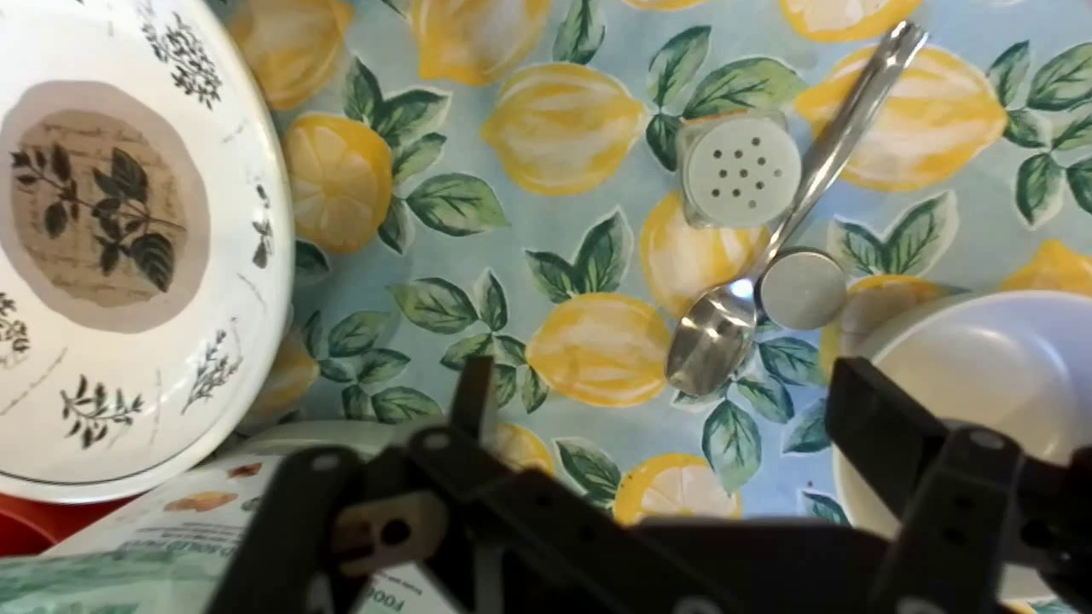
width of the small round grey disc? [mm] 44 millimetres
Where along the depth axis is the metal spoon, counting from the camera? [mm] 306 millimetres
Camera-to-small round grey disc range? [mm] 323 millimetres
